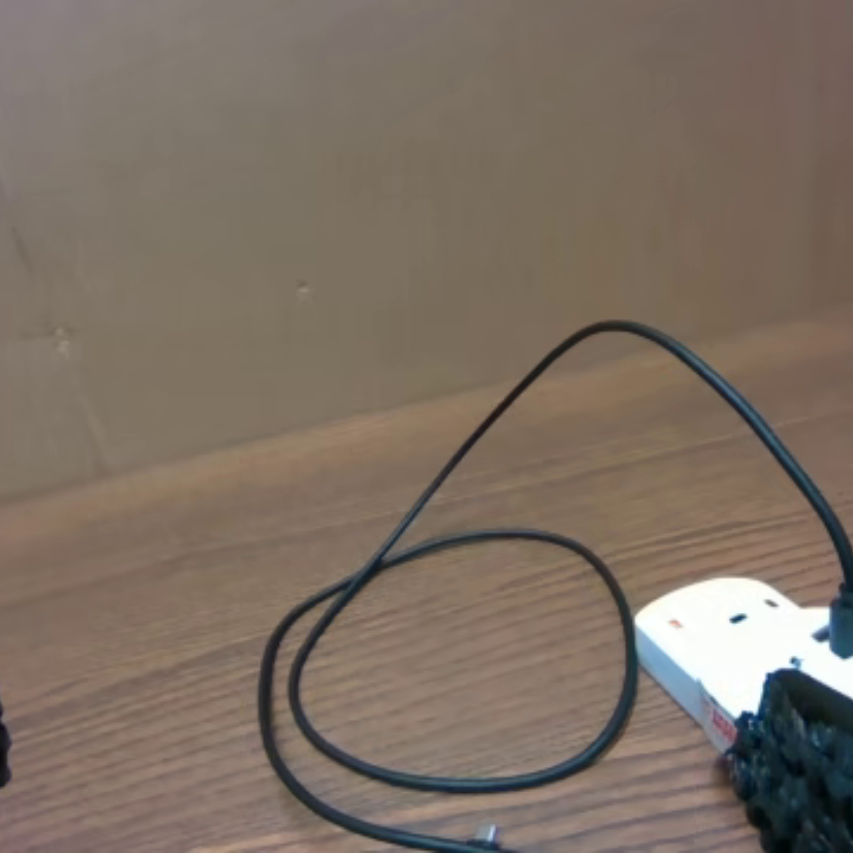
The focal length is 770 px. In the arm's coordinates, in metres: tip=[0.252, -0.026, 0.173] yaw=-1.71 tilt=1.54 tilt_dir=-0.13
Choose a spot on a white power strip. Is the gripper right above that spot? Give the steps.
White power strip: at (726, 631)
Going straight down, the gripper lands: below the image
Error right in the image: about 0.107 m
Error up in the image: about 0.174 m
Image right, in the arm's axes = (cos(yaw), sin(yaw)) = (cos(-1.71), sin(-1.71)) = (-0.139, -0.990)
Image up, in the arm's axes = (-sin(yaw), cos(yaw)) = (0.990, -0.139)
Move = error right * image right + error up * image up = 0.107 * (-0.139, -0.990) + 0.174 * (0.990, -0.139) = (0.157, -0.130) m
New position = tip + move = (0.252, -0.026) + (0.157, -0.130) = (0.409, -0.156) m
Distance to move = sqrt(0.157^2 + (-0.130)^2) = 0.204 m
Lined up (within 0.02 m)? 0.204 >= 0.02, so no
